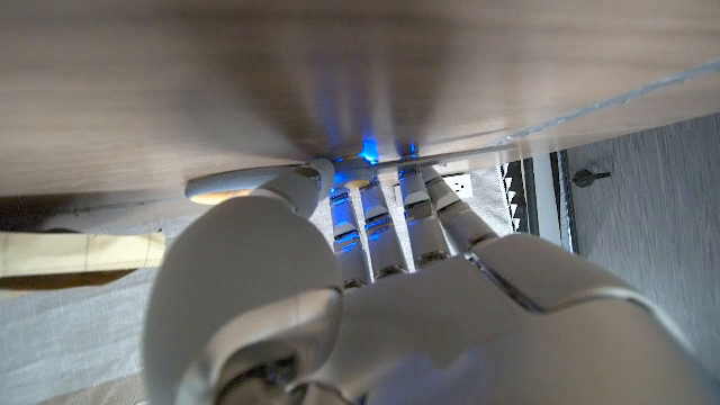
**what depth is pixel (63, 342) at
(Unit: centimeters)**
41.5 centimeters

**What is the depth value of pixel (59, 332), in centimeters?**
41.5 centimeters

